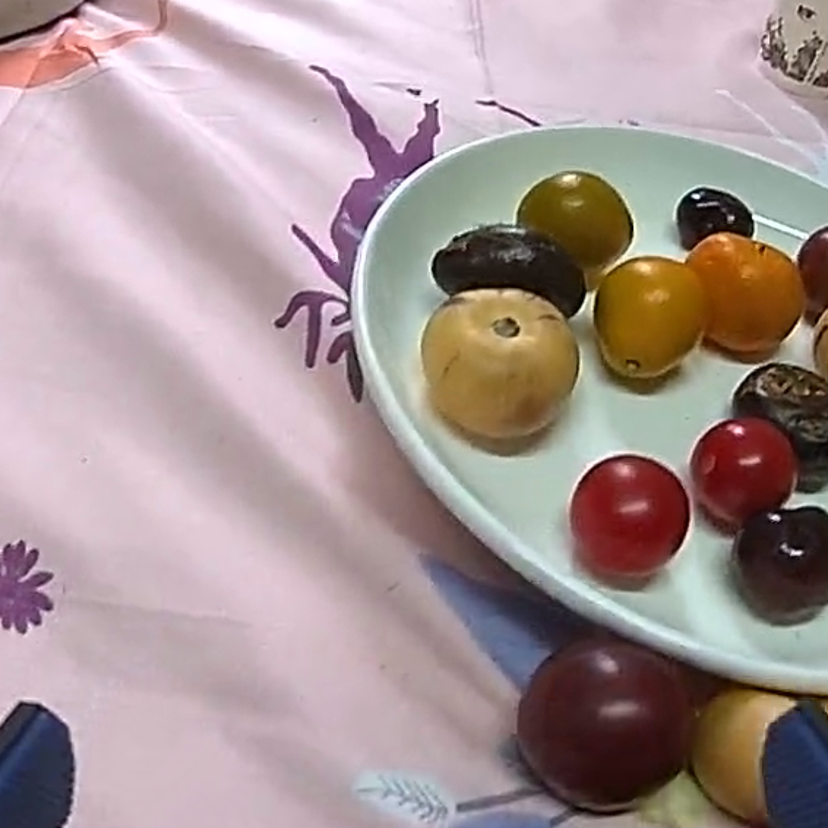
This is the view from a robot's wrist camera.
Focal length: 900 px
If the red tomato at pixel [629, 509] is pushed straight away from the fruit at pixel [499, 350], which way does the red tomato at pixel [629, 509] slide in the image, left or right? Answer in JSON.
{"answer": "right"}
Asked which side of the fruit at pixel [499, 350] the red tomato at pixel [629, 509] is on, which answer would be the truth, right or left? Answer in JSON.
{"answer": "right"}
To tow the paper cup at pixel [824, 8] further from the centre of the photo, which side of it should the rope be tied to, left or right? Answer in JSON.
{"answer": "right"}
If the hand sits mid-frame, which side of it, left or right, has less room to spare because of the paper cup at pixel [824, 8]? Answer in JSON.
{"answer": "right"}
